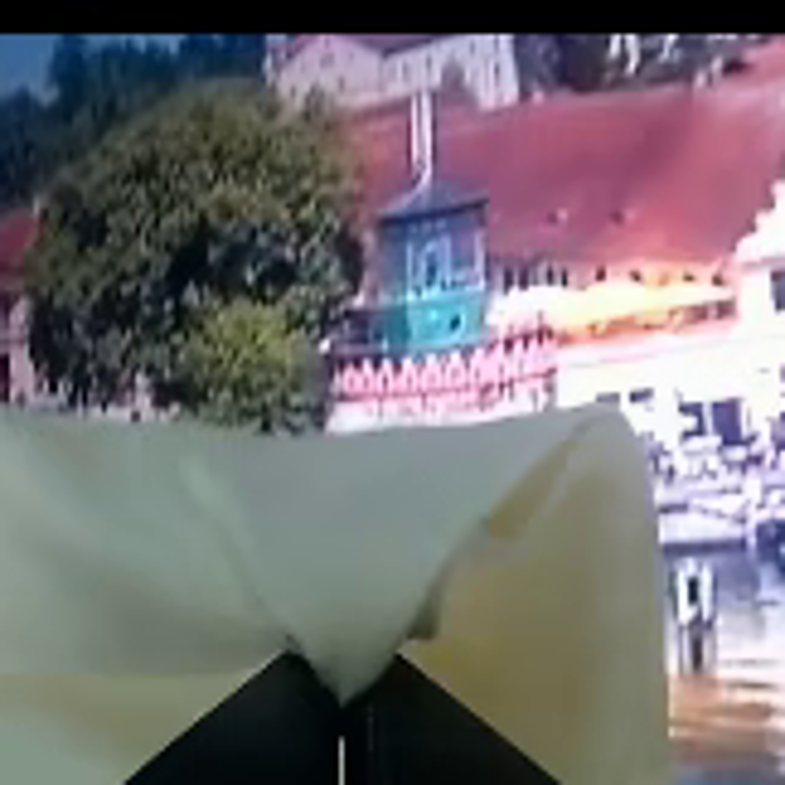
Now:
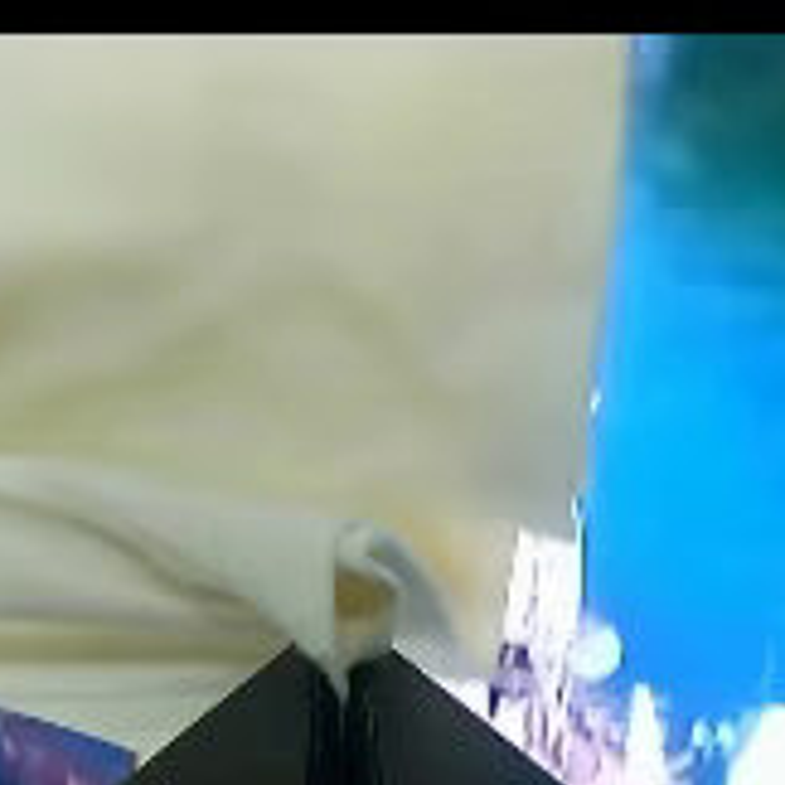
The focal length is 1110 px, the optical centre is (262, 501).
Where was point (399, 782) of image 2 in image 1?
on the gripper
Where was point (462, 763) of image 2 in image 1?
on the gripper
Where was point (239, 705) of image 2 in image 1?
on the gripper
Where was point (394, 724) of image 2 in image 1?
on the gripper
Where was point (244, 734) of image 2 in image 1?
on the gripper
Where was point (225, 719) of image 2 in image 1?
on the gripper
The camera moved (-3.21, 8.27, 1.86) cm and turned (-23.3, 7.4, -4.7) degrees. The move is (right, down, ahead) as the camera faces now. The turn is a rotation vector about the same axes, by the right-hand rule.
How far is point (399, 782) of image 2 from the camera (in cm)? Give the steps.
Match in image 1: it moves with the camera, so can't triangulate
Estimated depth ~ 11.6 cm
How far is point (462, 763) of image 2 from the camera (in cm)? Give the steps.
Match in image 1: it moves with the camera, so can't triangulate
Estimated depth ~ 11.9 cm
